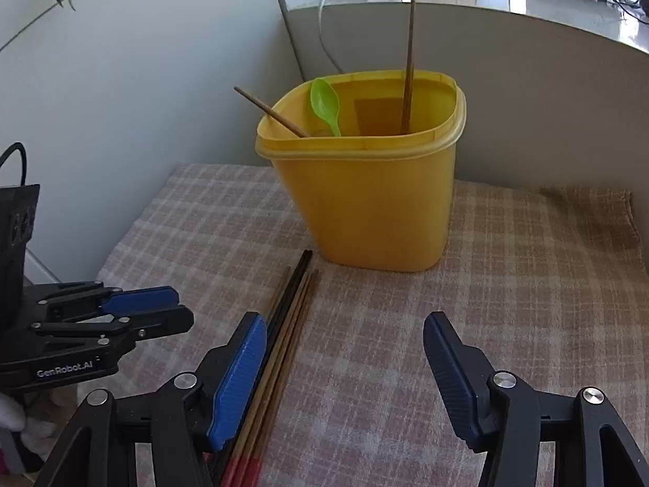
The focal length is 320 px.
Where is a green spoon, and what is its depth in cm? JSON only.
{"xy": [323, 96], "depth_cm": 25.6}
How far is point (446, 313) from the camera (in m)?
0.237
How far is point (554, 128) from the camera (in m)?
0.250
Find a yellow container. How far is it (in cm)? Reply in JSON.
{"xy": [372, 192], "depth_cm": 20.2}
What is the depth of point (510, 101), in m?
0.273
